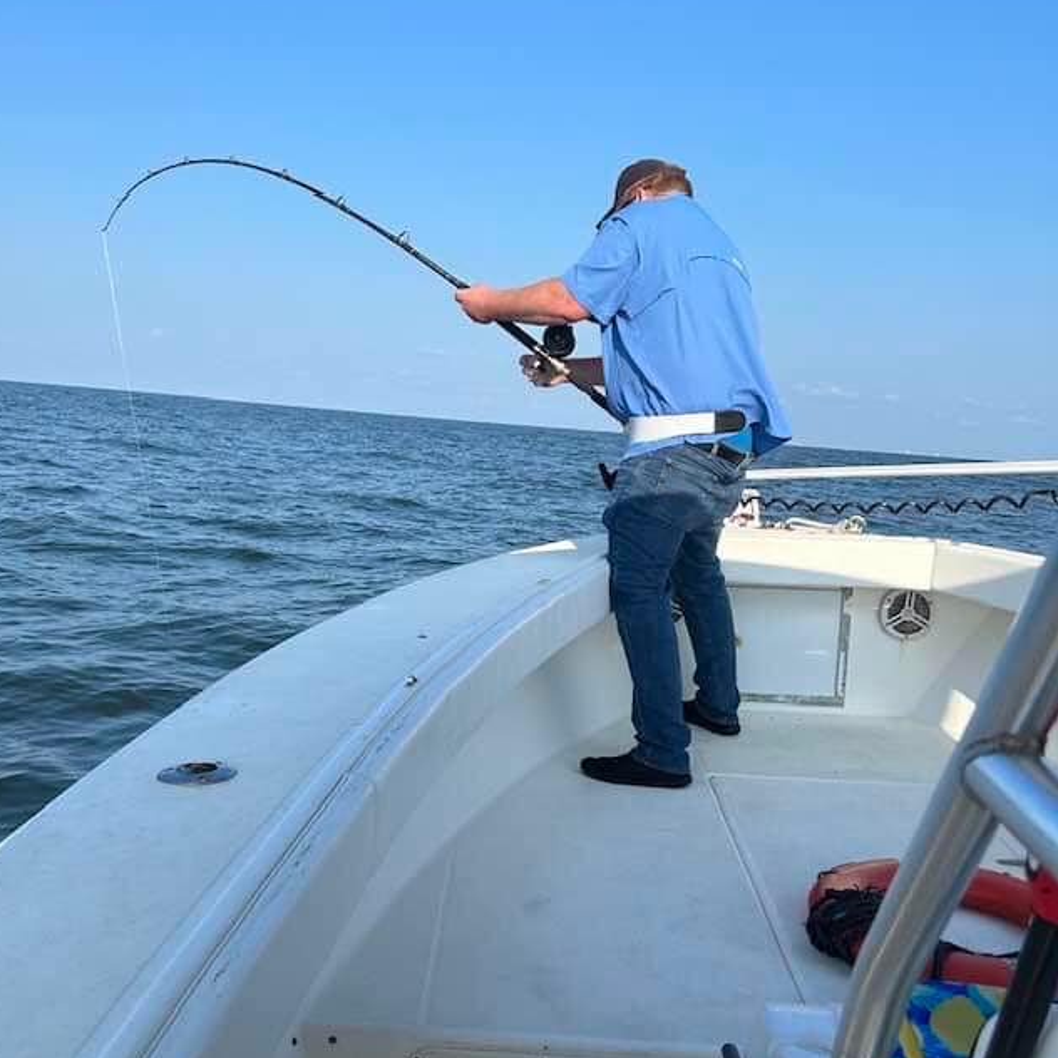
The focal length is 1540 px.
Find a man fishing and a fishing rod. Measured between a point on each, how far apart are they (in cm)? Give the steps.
Man fishing: pixel (672, 441), depth: about 406.1 cm
Fishing rod: pixel (523, 337), depth: about 483.0 cm
Gap across the image: about 54.0 cm
Depth gap = 483.0 - 406.1 = 76.9 cm
Straight-line distance = sqrt(gap across the image^2 + depth gap^2) = sqrt(54.0^2 + 76.9^2) = 94.0 cm
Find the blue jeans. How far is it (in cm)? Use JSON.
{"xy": [677, 566], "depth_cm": 445.3}
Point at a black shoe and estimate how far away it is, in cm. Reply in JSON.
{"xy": [631, 772], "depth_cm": 413.8}
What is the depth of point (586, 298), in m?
3.93
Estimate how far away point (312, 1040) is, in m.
2.79
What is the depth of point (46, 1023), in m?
1.99
